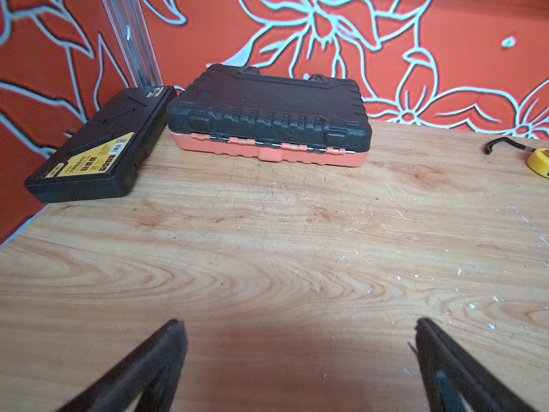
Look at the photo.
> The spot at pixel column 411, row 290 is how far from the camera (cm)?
19.6 cm
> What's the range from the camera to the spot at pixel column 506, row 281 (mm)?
199 mm
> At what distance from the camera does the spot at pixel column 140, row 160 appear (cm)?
30.8 cm
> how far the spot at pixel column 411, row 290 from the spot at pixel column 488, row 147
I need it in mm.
326 mm
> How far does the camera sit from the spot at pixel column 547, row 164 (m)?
0.295 m
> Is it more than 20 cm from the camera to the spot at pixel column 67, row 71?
yes
